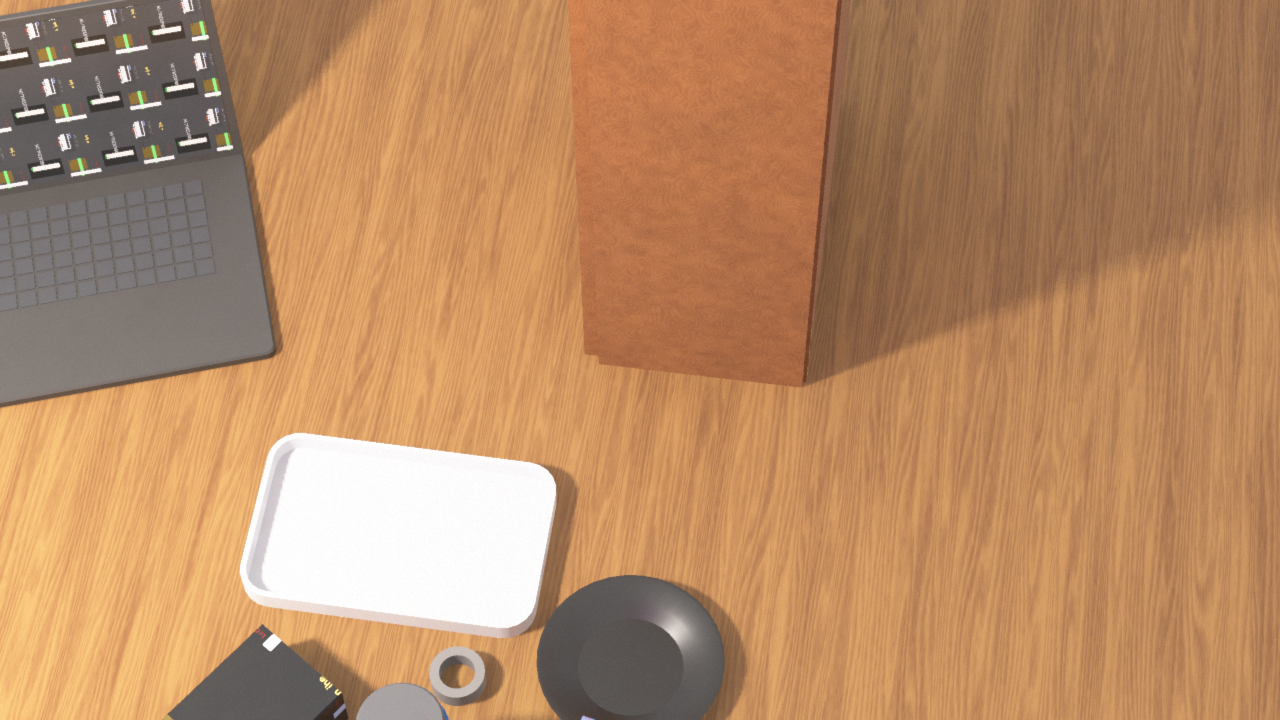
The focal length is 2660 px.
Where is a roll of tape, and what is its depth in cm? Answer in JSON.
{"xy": [459, 693], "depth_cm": 232.7}
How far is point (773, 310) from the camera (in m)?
2.395
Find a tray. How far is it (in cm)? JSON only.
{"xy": [400, 535], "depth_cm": 242.4}
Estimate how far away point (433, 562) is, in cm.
241.0
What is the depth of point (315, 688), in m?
2.289
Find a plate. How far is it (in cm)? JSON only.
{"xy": [630, 653], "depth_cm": 236.2}
